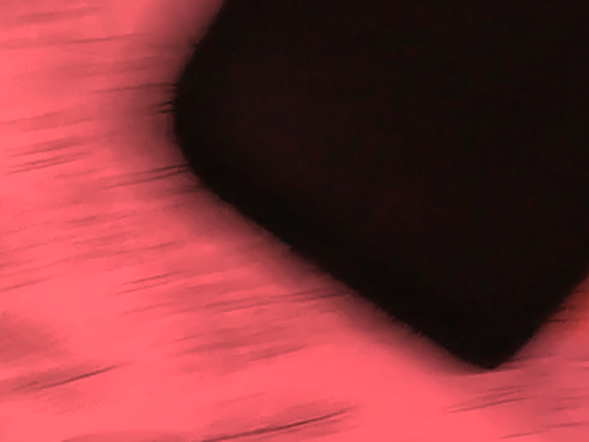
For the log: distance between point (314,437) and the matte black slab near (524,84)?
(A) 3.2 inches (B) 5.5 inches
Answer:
(A)
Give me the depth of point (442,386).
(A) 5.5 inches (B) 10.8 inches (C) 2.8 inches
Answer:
(A)
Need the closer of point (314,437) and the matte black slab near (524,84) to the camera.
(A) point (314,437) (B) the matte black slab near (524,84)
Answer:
(B)
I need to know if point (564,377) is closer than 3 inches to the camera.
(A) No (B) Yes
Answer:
(A)
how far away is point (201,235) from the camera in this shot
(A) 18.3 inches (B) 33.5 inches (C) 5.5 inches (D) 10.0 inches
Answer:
(C)
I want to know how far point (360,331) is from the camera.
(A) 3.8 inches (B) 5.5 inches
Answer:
(B)
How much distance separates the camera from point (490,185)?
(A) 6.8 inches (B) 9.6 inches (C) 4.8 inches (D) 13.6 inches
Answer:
(C)
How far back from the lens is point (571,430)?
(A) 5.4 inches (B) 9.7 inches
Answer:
(A)
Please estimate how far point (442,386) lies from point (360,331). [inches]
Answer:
0.8 inches.
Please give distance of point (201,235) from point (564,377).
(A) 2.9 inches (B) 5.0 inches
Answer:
(A)
